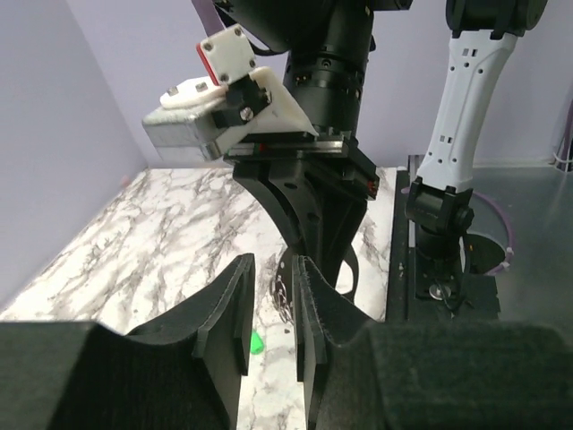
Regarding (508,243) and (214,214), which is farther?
(214,214)

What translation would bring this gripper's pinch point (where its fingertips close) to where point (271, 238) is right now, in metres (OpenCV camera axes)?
(-0.029, 0.019, 0.544)

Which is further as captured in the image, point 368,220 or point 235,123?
point 368,220

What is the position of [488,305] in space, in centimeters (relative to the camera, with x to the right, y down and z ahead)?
(28.5, 12.4, 49.9)

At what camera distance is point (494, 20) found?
387mm

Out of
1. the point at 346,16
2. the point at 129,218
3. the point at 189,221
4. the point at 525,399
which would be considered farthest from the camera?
the point at 129,218

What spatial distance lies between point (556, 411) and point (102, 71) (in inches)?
41.54

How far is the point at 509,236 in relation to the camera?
0.588 metres

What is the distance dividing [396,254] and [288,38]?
1.563ft

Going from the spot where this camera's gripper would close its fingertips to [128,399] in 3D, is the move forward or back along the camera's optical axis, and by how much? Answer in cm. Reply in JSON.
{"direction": "back", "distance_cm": 10.3}

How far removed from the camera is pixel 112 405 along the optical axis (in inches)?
1.64

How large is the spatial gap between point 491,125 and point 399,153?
0.193m

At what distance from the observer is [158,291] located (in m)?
0.636

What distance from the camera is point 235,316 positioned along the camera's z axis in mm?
108

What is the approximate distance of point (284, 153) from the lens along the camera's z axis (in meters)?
0.195

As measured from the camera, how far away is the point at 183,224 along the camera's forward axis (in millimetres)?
782

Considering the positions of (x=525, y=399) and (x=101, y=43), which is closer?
(x=525, y=399)

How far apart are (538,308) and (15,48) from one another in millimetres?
1012

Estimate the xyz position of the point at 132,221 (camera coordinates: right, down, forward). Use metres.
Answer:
(-0.372, 0.005, 0.825)

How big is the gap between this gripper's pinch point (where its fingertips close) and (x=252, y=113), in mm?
67

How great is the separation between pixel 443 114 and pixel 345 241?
11.36 inches

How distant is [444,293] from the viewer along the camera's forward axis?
1.707ft

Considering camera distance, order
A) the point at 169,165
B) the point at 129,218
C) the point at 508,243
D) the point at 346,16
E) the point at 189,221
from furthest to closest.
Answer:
the point at 169,165 → the point at 129,218 → the point at 189,221 → the point at 508,243 → the point at 346,16

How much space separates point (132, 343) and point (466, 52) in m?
0.483

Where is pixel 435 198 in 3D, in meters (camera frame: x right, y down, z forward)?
(0.203, -0.029, 0.487)

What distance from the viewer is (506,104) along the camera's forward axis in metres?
0.684

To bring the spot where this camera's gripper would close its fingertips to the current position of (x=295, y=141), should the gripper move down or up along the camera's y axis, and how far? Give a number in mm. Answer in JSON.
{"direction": "up", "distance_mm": 63}
